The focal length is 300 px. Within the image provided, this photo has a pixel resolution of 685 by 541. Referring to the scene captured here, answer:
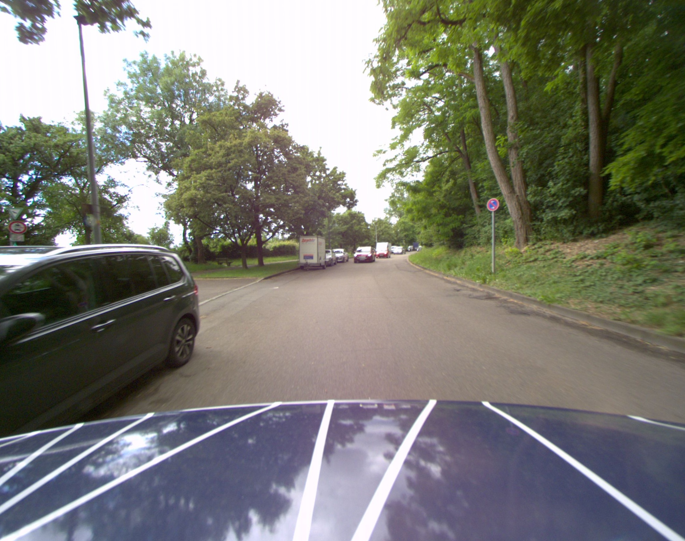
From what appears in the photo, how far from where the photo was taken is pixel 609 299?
20.5 ft

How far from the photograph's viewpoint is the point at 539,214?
11520 mm

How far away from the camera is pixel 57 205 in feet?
65.1

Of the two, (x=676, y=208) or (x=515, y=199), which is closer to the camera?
(x=676, y=208)

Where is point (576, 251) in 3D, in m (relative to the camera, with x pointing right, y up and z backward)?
(7.03, 0.59, -9.33)

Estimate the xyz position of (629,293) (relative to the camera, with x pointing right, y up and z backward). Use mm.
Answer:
(5601, -429, -6158)

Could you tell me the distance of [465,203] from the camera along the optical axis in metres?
19.9

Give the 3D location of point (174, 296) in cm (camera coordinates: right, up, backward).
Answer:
(-227, -35, -400)

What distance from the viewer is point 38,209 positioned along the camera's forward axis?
18000mm

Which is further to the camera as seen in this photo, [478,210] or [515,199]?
[478,210]

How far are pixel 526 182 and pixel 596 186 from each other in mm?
2184

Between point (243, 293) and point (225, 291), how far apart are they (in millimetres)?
1056

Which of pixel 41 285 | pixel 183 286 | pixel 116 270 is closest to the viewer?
pixel 41 285

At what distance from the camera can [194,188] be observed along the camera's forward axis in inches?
590

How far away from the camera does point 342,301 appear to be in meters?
9.31

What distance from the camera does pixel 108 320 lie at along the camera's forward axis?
2.81 m

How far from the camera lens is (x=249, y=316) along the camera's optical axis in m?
7.66

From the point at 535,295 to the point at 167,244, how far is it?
37305mm

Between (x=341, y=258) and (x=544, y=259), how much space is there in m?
22.7

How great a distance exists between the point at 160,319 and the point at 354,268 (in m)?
17.5

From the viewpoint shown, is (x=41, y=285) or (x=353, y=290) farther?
(x=353, y=290)

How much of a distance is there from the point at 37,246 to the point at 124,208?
10.3m

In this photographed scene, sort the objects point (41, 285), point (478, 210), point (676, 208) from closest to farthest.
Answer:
point (41, 285) → point (676, 208) → point (478, 210)
